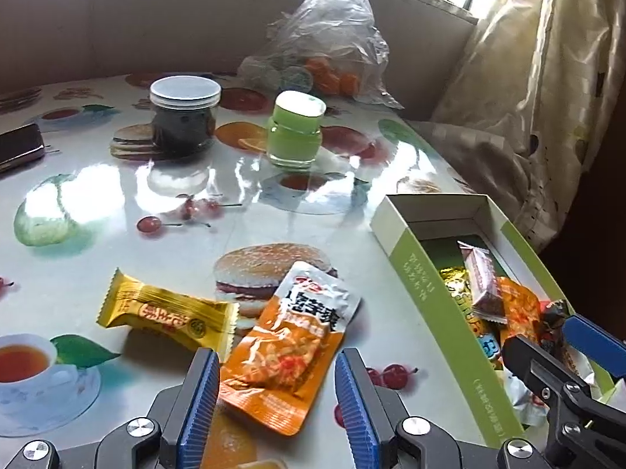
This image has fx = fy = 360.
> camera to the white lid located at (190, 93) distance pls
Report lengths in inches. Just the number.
11.9
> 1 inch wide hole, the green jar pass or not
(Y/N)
N
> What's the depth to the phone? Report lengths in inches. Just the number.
11.3
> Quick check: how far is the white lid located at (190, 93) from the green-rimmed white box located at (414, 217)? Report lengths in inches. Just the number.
9.4
